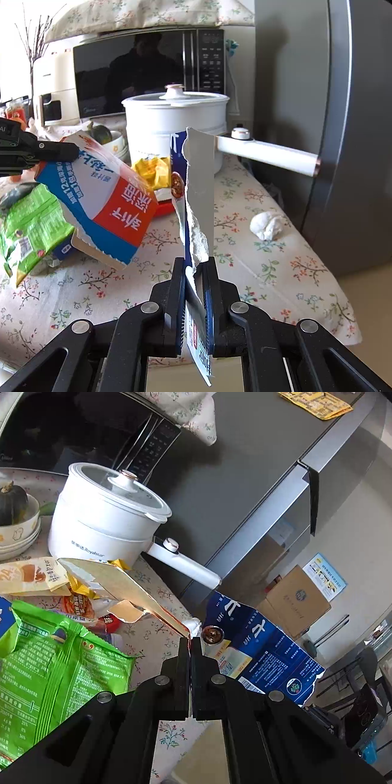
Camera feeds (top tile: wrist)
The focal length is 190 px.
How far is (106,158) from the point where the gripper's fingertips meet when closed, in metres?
0.139

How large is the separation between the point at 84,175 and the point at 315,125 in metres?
0.522

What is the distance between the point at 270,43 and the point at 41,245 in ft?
2.761

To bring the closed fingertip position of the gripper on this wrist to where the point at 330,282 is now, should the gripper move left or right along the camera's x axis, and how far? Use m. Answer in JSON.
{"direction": "right", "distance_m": 0.183}

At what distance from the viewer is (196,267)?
105mm

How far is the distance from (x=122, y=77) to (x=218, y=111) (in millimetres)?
371

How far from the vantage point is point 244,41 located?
646 mm

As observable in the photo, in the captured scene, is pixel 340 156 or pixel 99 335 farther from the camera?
pixel 340 156

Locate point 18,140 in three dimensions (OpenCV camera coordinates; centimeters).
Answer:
(-14.3, -4.6, 12.0)

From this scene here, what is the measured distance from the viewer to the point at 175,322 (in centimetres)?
6.7

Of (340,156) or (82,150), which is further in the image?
(340,156)

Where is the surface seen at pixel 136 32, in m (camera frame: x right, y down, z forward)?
(-0.179, -0.496, 0.477)

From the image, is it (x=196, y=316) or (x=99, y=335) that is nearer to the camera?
(x=99, y=335)

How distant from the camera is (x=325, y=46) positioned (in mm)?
330

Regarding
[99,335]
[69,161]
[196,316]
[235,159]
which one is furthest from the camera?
[235,159]

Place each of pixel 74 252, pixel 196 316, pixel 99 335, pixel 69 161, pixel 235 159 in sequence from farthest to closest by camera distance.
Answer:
pixel 235 159, pixel 74 252, pixel 69 161, pixel 196 316, pixel 99 335

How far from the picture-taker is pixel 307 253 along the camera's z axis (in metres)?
0.274

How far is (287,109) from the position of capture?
1.874ft

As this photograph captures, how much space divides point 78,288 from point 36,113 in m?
0.675

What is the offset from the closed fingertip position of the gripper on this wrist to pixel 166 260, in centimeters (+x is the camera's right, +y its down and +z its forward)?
(-3.9, 4.7, 14.5)

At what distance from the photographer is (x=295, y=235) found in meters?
0.309

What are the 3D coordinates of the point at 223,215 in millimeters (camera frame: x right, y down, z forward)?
(46, 33, 356)

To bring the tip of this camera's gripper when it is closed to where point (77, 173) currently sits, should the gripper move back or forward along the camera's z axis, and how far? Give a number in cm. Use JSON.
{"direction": "forward", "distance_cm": 3.8}

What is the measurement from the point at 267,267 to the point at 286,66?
0.596 metres

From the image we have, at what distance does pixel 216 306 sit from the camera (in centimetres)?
7.5

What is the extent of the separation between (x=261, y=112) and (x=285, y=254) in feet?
2.119

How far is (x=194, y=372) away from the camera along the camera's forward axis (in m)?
0.173
